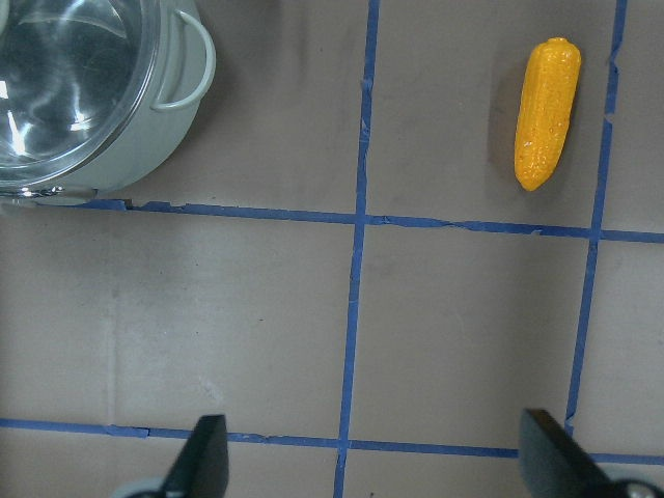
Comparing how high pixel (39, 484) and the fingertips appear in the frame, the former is lower.
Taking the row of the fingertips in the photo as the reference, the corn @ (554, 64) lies above it.
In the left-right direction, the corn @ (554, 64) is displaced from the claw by 18.2cm to the right.
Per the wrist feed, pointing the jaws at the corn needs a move up.
